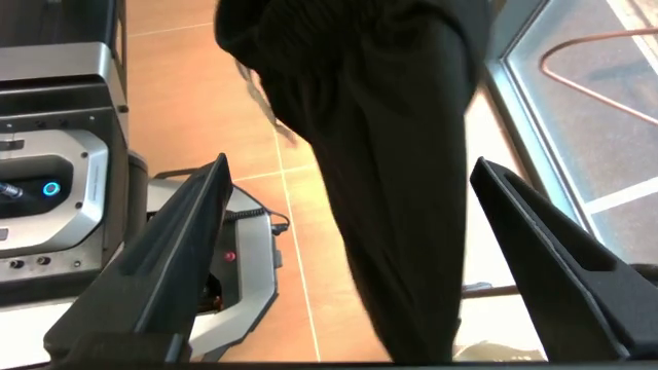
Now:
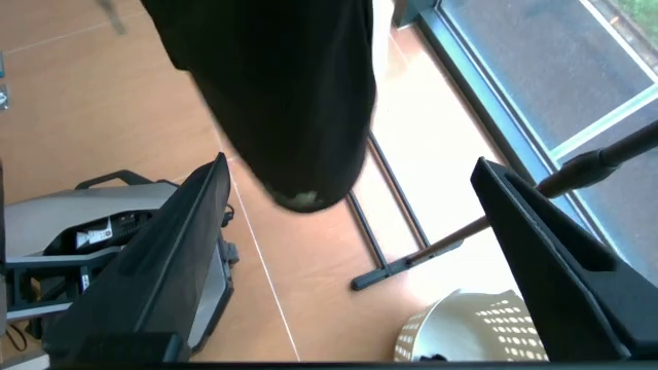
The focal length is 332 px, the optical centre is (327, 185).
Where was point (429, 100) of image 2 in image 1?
[481, 146]
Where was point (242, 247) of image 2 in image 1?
[285, 254]
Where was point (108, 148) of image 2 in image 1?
[178, 141]
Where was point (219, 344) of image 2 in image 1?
[251, 340]
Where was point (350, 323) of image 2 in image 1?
[372, 344]
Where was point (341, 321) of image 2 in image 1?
[365, 340]
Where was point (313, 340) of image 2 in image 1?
[335, 353]
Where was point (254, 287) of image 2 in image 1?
[290, 293]
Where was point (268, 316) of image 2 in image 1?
[299, 322]
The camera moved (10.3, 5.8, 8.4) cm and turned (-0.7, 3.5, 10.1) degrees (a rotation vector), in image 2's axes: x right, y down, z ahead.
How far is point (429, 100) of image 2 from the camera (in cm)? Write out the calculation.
In image 1: (481, 146)
Lens distortion: small
Corrected for the turn = (481, 146) rotated by (0.7, -3.5, -10.1) degrees = (448, 119)
Disparity in x = 448 - 429 = 19 px
Pixels from centre = 448 - 327 = 121 px
Depth = (focal length × move right - pixels from centre × move ahead) / disparity = (332 × 10.3 - 121 × 8.4) / 19 = (3419.6 - 1016.4) / 19 = 2403.2 / 19 = 126.5 cm
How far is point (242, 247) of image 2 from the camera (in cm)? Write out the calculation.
In image 1: (285, 254)
Lens distortion: small
Corrected for the turn = (285, 254) rotated by (0.7, -3.5, -10.1) degrees = (277, 258)
Disparity in x = 277 - 242 = 35 px
Pixels from centre = 277 - 327 = -50 px
Depth = (focal length × move right - pixels from centre × move ahead) / disparity = (332 × 10.3 - (-50) × 8.4) / 35 = (3419.6 - (-420)) / 35 = 3839.6 / 35 = 109.7 cm
